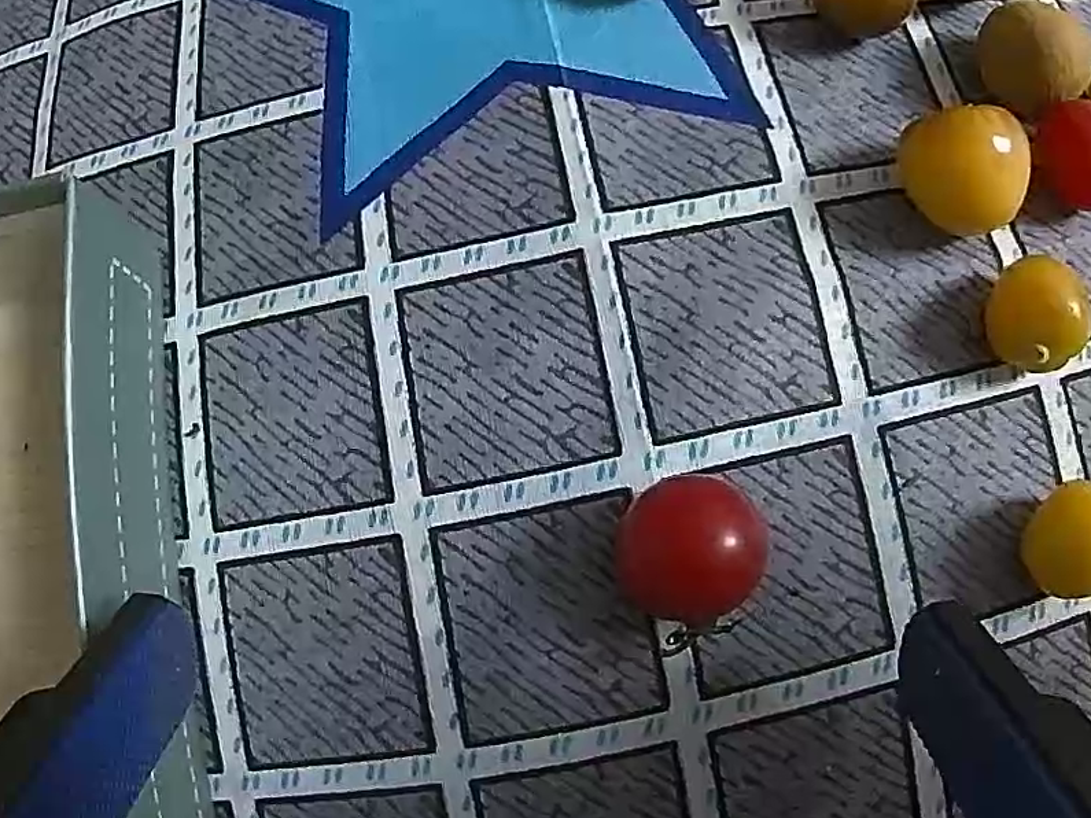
Before I pick it up, is the red cherry tomato near (689, 538) wider than 10mm?
Yes
From this vantage point, how far off is the red cherry tomato near (689, 538) (mm)? Reply in plain English.
The red cherry tomato near (689, 538) sits about 115mm away.
